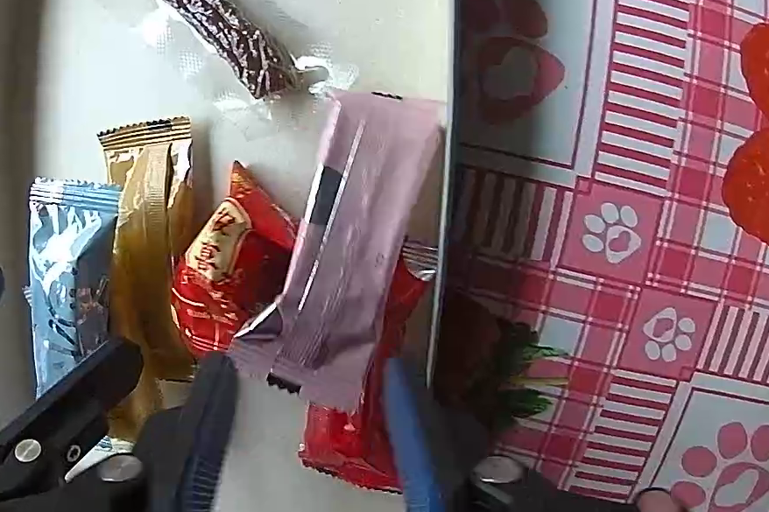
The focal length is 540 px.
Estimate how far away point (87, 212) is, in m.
0.167
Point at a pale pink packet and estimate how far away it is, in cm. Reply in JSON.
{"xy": [356, 233], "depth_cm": 13.9}
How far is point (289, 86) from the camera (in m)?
0.172
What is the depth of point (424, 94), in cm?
16.1
